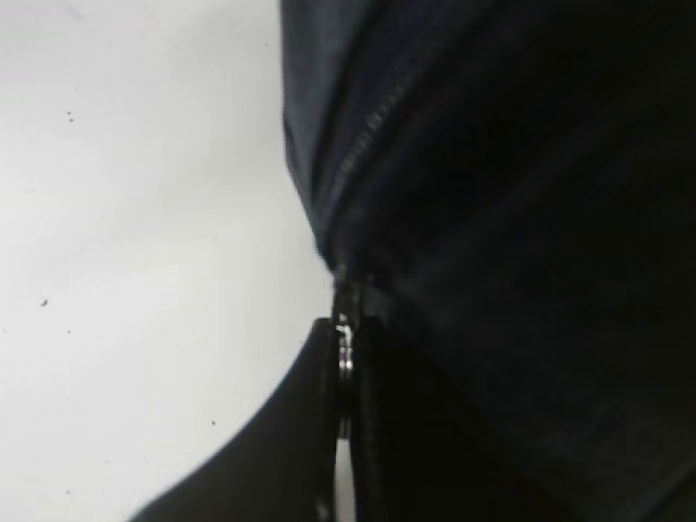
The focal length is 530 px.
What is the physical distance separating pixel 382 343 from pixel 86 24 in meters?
0.21

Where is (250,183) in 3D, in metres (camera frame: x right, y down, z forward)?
(-0.035, -0.020, 0.188)

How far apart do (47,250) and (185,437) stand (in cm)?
7.9

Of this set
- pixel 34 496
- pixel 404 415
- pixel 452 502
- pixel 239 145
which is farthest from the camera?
pixel 239 145

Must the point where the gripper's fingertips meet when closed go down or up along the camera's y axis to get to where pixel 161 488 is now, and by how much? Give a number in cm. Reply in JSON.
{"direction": "down", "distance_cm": 3.9}

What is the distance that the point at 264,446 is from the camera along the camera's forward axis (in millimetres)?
73

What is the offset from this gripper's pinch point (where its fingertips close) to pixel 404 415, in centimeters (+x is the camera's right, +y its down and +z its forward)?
(0.9, 0.1, -4.0)

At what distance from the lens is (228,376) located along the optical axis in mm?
155

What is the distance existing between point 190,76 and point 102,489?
0.15 metres

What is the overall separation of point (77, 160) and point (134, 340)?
78mm

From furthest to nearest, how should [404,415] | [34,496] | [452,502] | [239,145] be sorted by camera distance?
[239,145]
[34,496]
[404,415]
[452,502]

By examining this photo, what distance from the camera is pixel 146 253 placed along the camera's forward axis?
0.17 meters

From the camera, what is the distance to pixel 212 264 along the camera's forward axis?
6.75 inches

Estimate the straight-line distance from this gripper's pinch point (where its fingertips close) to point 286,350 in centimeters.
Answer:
4.2

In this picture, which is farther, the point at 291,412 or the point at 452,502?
the point at 291,412

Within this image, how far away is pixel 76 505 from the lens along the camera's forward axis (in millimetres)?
140

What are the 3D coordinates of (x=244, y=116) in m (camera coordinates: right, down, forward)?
(-0.041, -0.048, 0.205)

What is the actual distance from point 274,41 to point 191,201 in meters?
0.09

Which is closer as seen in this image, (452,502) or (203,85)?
(452,502)

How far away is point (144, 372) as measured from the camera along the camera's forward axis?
0.15 meters

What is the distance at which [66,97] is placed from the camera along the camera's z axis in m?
0.21

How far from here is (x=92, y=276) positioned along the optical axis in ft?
0.56

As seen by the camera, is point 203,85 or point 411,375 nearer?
point 411,375

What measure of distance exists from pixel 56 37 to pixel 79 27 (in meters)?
0.01

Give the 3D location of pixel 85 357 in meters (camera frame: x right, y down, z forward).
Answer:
(-0.078, 0.034, 0.157)

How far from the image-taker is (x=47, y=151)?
19.9 centimetres

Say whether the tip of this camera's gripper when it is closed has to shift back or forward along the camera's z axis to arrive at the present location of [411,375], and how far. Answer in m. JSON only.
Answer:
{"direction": "back", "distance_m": 0.027}
